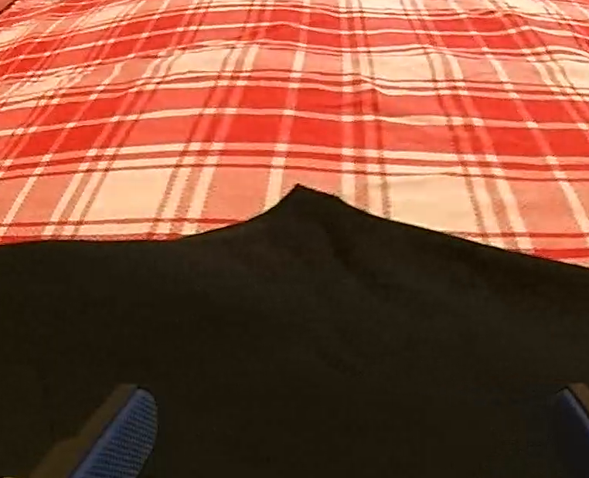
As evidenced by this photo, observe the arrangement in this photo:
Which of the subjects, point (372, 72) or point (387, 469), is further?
point (372, 72)

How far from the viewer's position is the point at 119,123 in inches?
12.80

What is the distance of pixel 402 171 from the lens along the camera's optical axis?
0.27m

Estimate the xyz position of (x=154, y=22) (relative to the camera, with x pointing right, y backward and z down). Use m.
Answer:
(-0.160, -0.472, -0.239)

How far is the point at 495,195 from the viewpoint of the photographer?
250 millimetres

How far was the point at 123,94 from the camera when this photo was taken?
0.36 meters

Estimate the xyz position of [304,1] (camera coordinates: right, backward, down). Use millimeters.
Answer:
(6, -482, -264)

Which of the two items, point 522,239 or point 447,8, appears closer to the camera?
point 522,239

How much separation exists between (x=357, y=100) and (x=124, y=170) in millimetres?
167

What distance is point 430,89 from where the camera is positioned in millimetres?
336

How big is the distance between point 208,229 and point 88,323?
0.09m

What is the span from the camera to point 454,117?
0.31 m

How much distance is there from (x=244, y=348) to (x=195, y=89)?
245 millimetres

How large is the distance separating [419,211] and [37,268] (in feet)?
0.63

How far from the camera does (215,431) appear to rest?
14.9cm

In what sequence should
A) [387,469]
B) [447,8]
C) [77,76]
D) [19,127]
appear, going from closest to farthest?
[387,469]
[19,127]
[77,76]
[447,8]

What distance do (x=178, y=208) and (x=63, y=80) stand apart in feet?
0.84

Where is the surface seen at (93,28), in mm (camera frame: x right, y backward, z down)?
(-248, -496, -253)

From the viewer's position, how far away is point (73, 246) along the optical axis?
0.635 ft

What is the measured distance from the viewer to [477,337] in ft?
0.55

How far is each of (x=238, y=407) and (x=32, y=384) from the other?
0.08 metres

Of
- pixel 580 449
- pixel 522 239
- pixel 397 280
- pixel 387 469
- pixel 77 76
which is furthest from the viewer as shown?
pixel 77 76

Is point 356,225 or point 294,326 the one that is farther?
point 356,225
